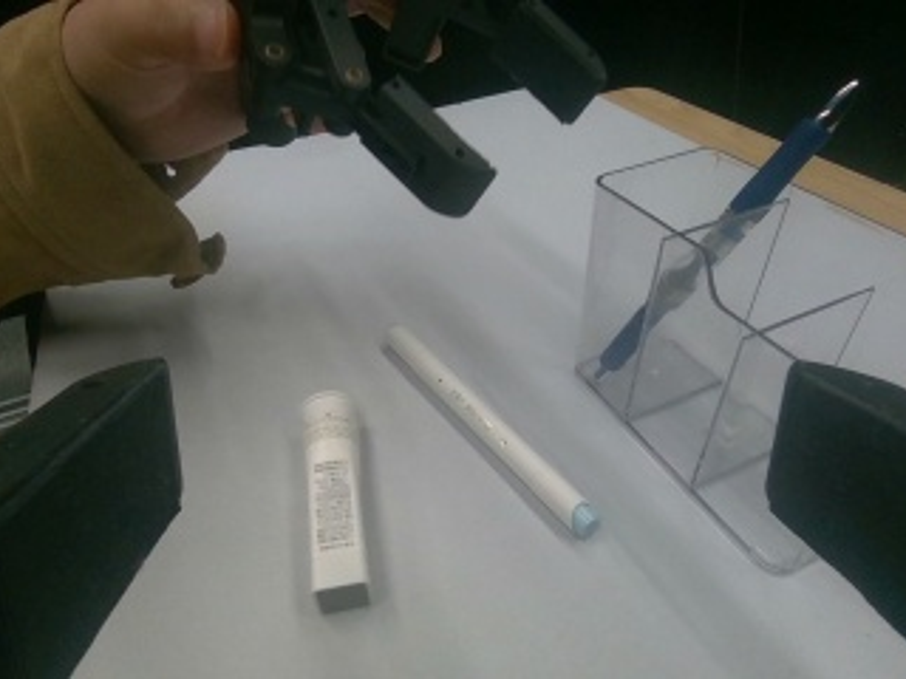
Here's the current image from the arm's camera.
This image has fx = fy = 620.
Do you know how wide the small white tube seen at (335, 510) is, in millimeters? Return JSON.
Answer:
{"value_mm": 20}
